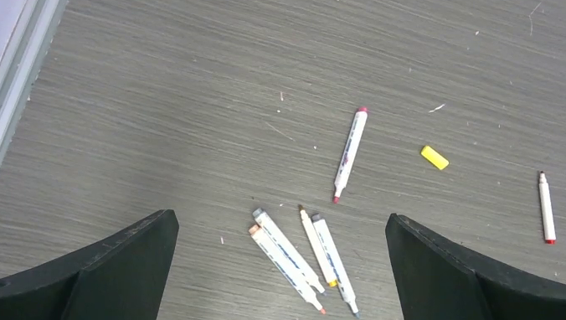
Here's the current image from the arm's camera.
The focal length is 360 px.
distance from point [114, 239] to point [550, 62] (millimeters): 560
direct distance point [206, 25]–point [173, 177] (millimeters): 172
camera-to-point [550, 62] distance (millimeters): 470
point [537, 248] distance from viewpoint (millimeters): 410
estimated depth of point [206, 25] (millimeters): 406
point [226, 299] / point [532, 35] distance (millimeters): 502
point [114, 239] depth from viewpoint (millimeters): 107
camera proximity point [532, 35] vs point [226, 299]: point [226, 299]
